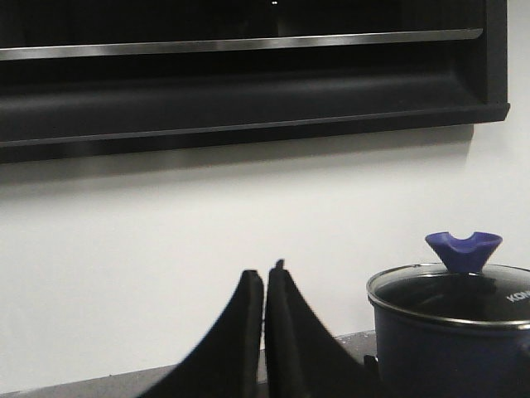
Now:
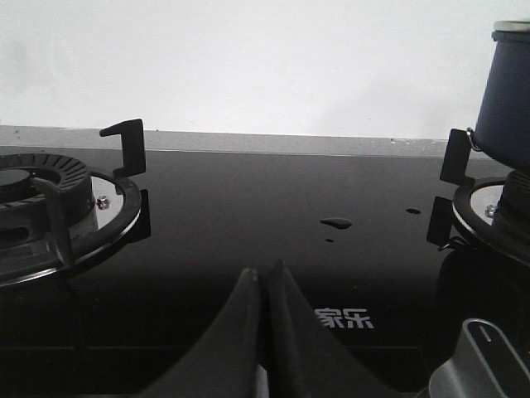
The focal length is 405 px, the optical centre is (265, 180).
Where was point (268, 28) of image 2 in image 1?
[204, 265]
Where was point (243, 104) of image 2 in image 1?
[190, 333]
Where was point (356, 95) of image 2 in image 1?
hidden
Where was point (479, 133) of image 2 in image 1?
[382, 371]
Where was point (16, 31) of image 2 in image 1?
out of view
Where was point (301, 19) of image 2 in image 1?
[231, 253]
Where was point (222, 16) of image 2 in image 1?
[163, 263]
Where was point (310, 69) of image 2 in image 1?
hidden
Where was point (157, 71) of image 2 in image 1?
[108, 321]
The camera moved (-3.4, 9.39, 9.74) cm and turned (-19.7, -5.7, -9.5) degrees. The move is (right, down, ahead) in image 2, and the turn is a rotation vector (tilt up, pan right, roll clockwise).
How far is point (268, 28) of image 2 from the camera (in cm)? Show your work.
Same point in image 1: (204, 265)
Lens distortion: small
Corrected for the turn = (204, 265) rotated by (19.7, 5.7, 9.5) degrees = (244, 117)
Parallax in y = 117 - 28 = 89 px
Pixels from centre = 117 - 180 = -63 px
Depth = (focal length · move down - pixels from centre · move ahead) / parallax = (405 · 9.39 - (-63) · 9.74) / 89 = (3802.95 - (-613.62)) / 89 = 4416.57 / 89 = 49.6 cm
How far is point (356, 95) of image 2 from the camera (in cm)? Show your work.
Same point in image 1: hidden, so can't triangulate
Estimated depth ≈ 54.5 cm
